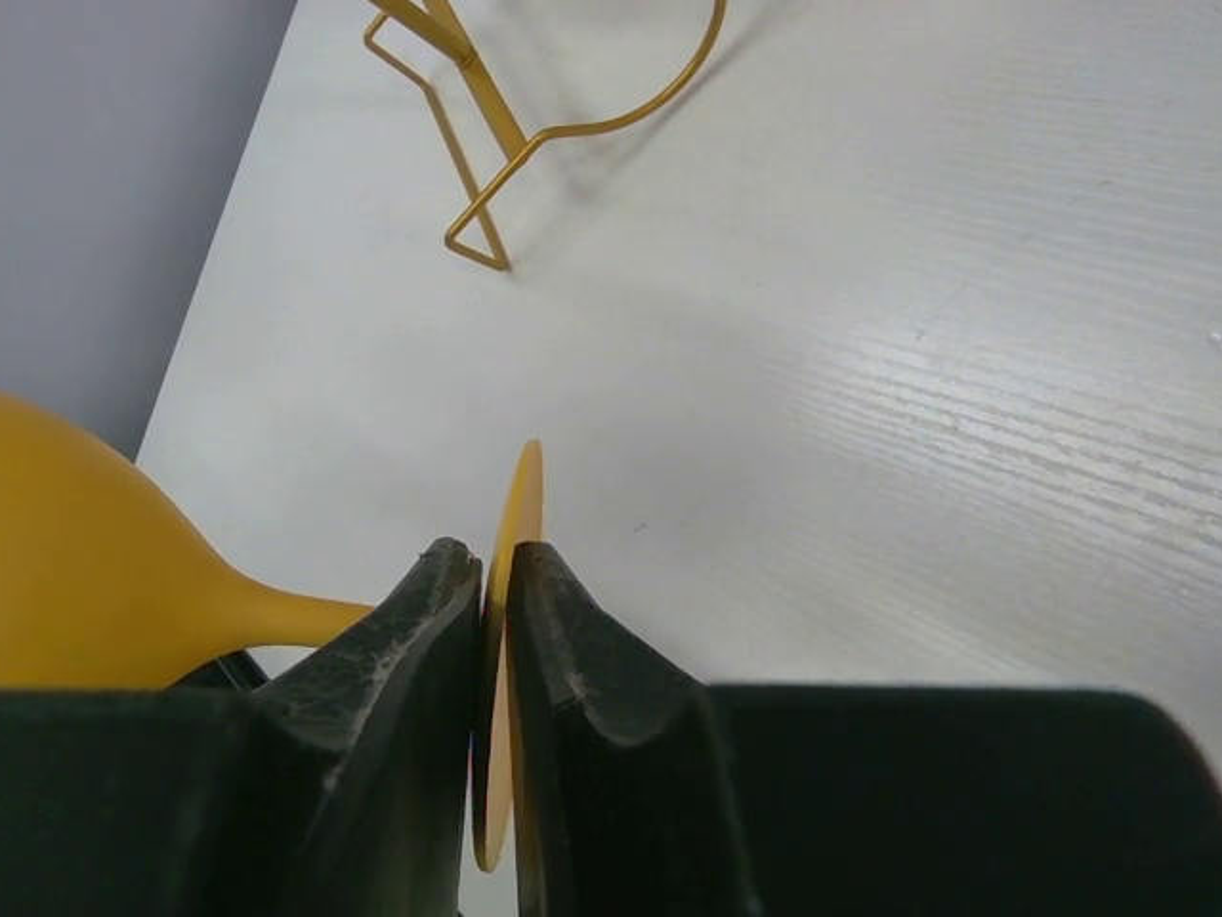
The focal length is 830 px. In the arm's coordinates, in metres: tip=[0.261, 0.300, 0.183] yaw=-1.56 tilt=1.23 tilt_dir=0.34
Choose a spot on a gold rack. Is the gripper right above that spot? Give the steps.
Gold rack: pixel (453, 46)
Spot straight below the gripper: (849, 598)
Offset right in the image ≈ -0.137 m
Offset up in the image ≈ 0.254 m
Image right, in the arm's axes = (cos(yaw), sin(yaw)) = (cos(-1.56), sin(-1.56)) = (0.011, -1.000)
Image up, in the arm's axes = (-sin(yaw), cos(yaw)) = (1.000, 0.011)
Move = offset right × image right + offset up × image up = -0.137 × (0.011, -1.000) + 0.254 × (1.000, 0.011) = (0.252, 0.140) m
Goal = tip + move = (0.261, 0.300) + (0.252, 0.140) = (0.513, 0.440) m
Length of the move = √(0.252² + 0.140²) = 0.288 m
Lined up (within 0.02 m)? 0.288 ≥ 0.02, so no
